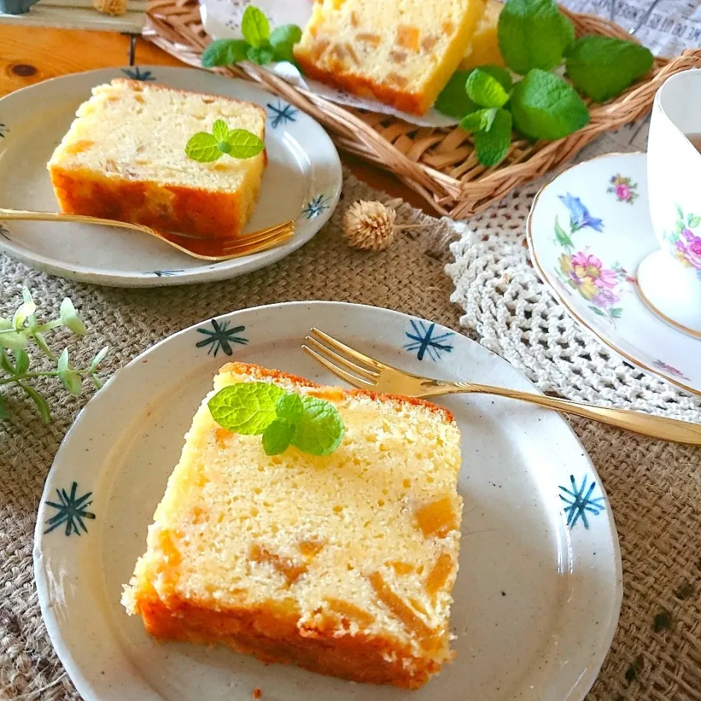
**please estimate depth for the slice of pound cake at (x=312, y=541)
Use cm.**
27.4 centimeters.

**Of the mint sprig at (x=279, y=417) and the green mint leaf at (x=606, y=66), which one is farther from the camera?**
The green mint leaf.

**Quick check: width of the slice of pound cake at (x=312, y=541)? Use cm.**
8.2 centimeters.

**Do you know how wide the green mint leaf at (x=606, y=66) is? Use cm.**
3.4 centimeters.

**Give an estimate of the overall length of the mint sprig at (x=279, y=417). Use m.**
0.037 meters.

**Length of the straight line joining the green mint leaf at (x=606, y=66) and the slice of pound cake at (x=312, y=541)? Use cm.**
24.8 centimeters.

